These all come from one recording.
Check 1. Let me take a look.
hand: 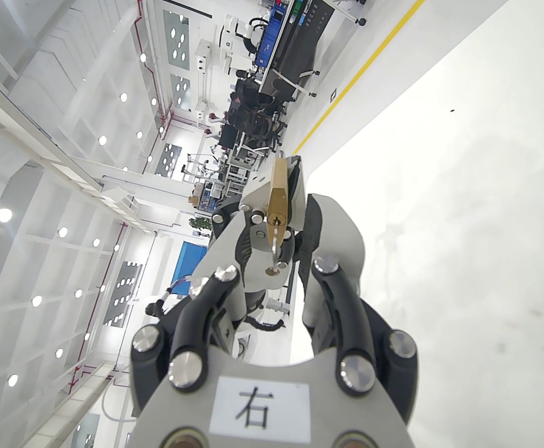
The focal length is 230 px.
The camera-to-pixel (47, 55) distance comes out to 8.3 ft.
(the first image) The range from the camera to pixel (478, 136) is 0.8 ft.
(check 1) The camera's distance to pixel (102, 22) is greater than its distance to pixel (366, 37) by 4.0 ft.
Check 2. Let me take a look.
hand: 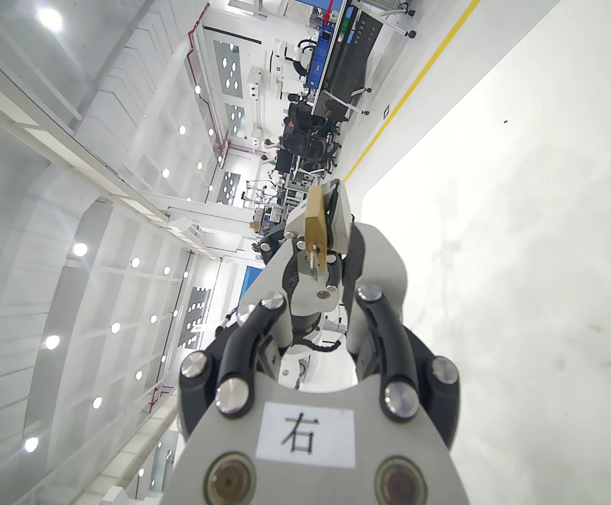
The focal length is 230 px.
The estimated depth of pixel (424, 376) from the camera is 0.2 ft.
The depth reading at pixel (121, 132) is 10.8 ft.
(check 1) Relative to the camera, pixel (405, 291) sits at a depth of 1.0 ft.
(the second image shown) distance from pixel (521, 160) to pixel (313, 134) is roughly 14.2 ft
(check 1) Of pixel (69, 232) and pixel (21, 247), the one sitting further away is pixel (69, 232).
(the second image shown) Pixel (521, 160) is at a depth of 0.8 ft.
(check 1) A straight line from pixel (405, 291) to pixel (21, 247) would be 16.1 ft long.
